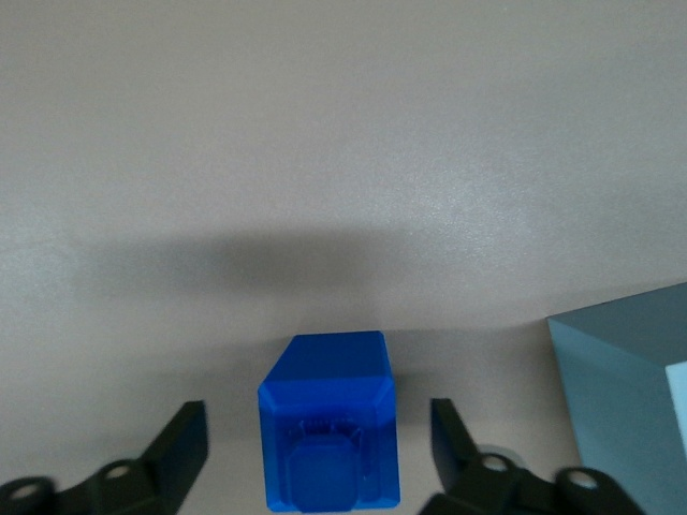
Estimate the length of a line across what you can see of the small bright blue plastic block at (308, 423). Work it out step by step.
True span ~ 4.5 cm
Opposite edges: (261, 426), (395, 419)
Span in pixels = sqrt((395 - 261)**2 + (426 - 419)**2) = 134 px
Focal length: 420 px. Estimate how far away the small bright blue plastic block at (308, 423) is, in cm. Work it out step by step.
Distance from the camera = focal length * true span / span in pixels = 420 * 4.5 / 134 = 14.1 cm
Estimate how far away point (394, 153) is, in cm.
20.2
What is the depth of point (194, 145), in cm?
20.6
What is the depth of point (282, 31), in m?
0.20
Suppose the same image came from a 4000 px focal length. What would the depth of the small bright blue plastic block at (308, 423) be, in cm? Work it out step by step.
Distance from the camera = focal length * true span / span in pixels = 4000 * 4.5 / 134 = 134.3 cm
